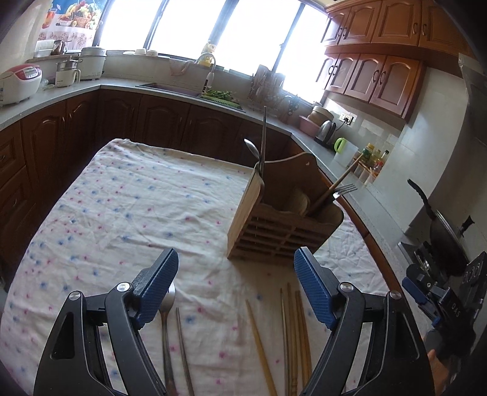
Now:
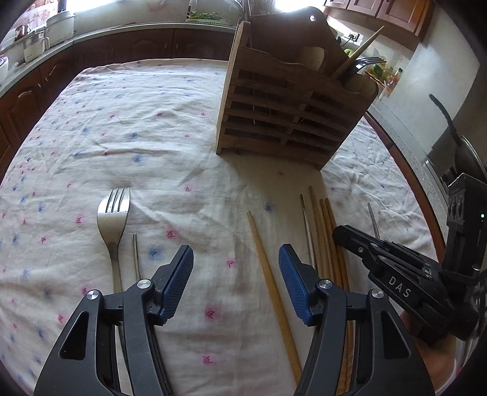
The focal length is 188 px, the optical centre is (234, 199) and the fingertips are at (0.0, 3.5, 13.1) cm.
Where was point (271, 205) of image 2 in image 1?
[260, 296]
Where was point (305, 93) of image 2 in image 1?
[291, 228]
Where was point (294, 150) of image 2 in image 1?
[279, 259]
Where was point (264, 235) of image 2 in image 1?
[255, 314]
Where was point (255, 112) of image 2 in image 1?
[256, 238]
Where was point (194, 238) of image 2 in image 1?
[214, 313]
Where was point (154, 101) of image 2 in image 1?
[182, 203]
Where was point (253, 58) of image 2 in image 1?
[262, 209]
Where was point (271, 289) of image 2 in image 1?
[257, 345]
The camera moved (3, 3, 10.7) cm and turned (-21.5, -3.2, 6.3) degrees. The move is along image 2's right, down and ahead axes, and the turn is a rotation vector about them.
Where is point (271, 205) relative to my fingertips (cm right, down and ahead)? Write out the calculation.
Same point in image 1: (260, 296)
Lens distortion: too large to triangulate
Depth by eye ≈ 17.6 cm
Right of the camera = (x - centre x) × depth / focal length = (271 - 234) × 17.6 / 188 = 3.5 cm
Down from the camera = (y - centre y) × depth / focal length = (205 - 199) × 17.6 / 188 = 0.6 cm
From the fingertips = (right, down, depth) - fingertips = (3.5, 0.6, 17.6) - (0.0, 3.5, 13.1) = (3.5, -2.9, 4.5) cm
Between the fingers? no
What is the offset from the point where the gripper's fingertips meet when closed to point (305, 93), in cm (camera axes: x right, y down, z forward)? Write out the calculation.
Same point in image 1: (291, 228)
Lens distortion: too large to triangulate
Depth by eye ≈ 13.8 cm
Right of the camera ≈ 6.3 cm
Down from the camera ≈ -9.4 cm
From the fingertips = (right, down, depth) - fingertips = (6.3, -9.4, 13.8) - (0.0, 3.5, 13.1) = (6.3, -12.9, 0.7) cm
Between the fingers? no
